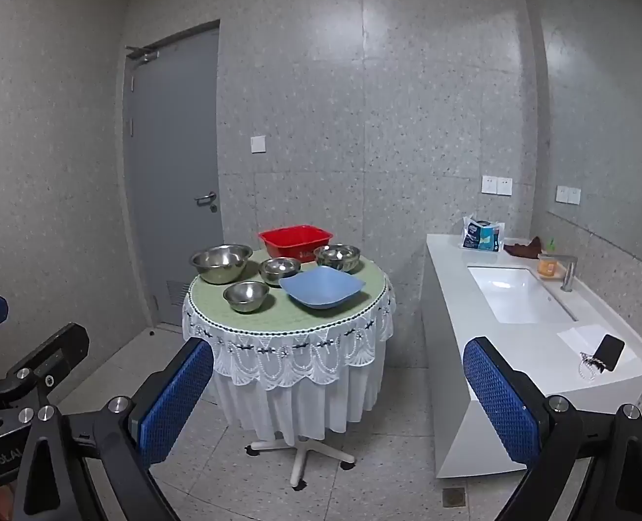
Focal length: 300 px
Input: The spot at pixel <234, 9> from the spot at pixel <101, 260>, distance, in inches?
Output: 72.3 inches
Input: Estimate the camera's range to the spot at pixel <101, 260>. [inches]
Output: 67.7 inches
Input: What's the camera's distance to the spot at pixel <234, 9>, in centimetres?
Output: 126.2 centimetres
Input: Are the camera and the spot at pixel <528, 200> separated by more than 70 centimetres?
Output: yes
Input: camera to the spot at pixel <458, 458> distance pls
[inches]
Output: 22.3 inches
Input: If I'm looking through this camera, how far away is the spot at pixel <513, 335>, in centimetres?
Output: 65.2 centimetres
